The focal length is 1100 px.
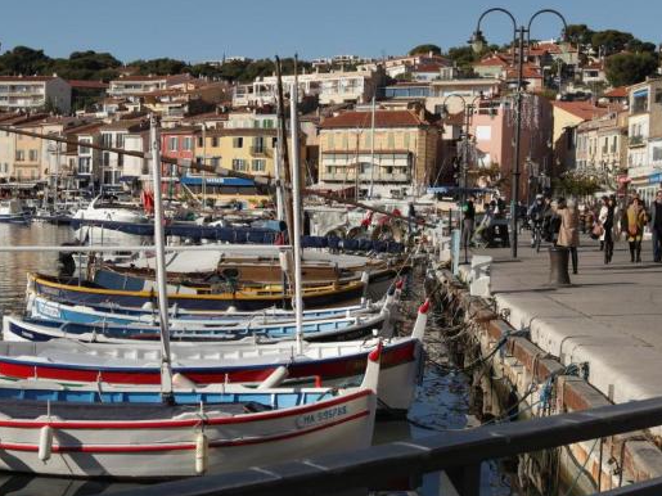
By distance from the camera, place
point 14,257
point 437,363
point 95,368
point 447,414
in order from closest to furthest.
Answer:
point 95,368 < point 447,414 < point 437,363 < point 14,257

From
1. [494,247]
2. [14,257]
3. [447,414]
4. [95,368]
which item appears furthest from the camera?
[14,257]

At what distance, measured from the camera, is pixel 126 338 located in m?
21.4

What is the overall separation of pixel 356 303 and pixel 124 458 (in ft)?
50.3

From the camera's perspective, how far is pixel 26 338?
21280 millimetres

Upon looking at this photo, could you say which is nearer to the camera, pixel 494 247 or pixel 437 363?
pixel 437 363

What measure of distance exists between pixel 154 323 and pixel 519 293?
7.77 meters

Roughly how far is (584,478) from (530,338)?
6.49 metres

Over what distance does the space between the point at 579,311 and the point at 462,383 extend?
12.2ft

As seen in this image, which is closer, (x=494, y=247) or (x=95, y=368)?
(x=95, y=368)

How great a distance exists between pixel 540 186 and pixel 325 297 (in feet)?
170

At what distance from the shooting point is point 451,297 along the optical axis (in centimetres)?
3221

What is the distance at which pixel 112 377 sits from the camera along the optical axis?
1602 cm

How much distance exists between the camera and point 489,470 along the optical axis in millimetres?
14069

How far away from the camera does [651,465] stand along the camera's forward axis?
9.09m

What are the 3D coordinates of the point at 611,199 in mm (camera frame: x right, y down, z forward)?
(8801, -1515, 34940)

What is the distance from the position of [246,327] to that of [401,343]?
4925 millimetres

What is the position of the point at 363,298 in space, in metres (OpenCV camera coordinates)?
(0.77, 1.23, 26.73)

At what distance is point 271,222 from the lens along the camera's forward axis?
177 feet

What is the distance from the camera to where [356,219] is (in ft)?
193

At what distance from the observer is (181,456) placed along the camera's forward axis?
13466 millimetres

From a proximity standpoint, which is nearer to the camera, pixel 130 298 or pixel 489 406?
pixel 489 406

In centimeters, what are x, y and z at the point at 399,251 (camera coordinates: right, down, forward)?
(263, 13, 4262)
